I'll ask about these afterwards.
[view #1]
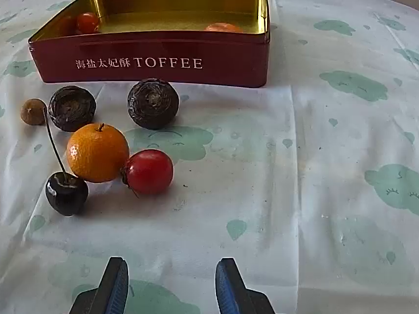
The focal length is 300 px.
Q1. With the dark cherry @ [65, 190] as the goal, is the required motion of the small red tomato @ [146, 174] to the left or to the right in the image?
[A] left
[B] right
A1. A

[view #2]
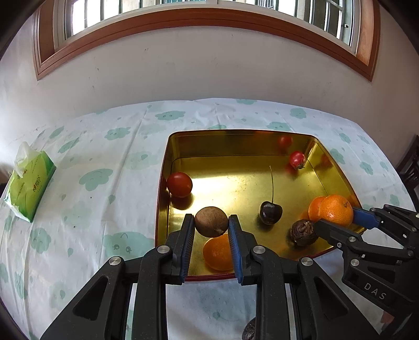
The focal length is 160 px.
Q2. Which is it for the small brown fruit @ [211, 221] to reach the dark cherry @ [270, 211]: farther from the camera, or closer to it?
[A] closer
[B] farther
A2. B

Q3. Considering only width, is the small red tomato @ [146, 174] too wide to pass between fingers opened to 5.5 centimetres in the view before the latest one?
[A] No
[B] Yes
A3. A

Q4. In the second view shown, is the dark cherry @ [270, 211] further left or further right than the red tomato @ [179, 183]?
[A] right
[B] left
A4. A

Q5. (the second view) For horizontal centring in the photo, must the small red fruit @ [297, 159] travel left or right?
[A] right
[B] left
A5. B

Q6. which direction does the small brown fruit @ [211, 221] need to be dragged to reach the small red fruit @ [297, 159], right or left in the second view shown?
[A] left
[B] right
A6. B

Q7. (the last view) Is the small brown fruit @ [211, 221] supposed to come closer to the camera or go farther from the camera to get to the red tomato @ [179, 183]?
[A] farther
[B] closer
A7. A

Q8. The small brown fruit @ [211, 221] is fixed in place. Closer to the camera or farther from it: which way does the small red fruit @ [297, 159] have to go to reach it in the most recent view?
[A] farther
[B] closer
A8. B

